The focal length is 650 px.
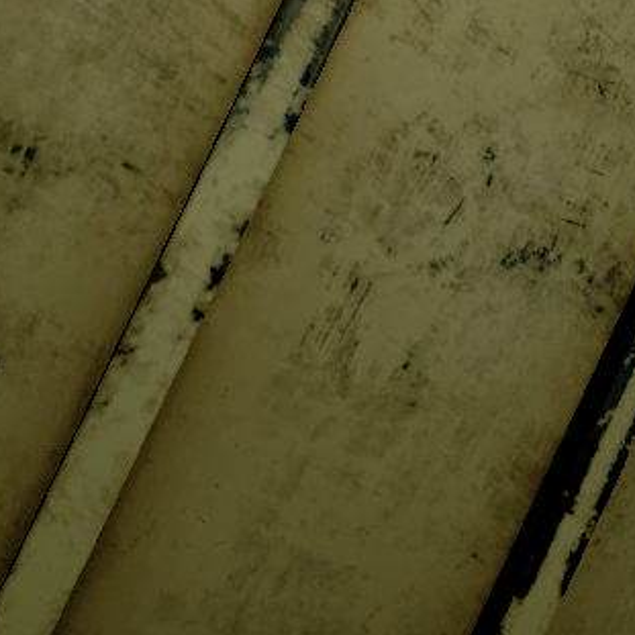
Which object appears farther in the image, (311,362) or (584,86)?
(584,86)

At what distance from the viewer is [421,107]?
1579 millimetres

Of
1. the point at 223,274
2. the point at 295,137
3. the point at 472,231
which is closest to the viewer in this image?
the point at 223,274

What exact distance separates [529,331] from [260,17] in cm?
101

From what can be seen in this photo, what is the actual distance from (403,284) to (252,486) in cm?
61

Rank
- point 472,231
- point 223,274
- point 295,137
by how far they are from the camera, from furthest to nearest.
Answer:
1. point 472,231
2. point 295,137
3. point 223,274

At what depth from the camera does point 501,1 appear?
1.61 meters

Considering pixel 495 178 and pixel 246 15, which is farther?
pixel 495 178

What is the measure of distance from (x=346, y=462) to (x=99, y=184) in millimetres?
871

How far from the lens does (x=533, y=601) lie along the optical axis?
1716 mm

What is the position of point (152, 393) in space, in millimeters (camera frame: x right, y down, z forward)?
(-358, 162, 1376)

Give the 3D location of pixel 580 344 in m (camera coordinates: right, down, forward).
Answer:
(0.68, 0.07, 1.78)

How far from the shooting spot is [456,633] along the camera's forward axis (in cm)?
175

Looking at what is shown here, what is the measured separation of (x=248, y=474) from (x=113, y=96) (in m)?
0.91

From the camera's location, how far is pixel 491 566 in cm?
176

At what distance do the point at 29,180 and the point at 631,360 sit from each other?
59.5 inches

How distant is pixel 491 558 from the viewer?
69.4 inches

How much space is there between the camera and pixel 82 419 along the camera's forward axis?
1.36 metres

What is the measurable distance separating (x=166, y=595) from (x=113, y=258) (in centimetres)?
79

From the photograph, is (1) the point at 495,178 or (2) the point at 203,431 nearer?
(2) the point at 203,431

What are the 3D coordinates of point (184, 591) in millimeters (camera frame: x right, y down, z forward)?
(-317, 643, 1523)

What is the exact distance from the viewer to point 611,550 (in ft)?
6.15

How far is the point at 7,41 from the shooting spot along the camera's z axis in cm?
129
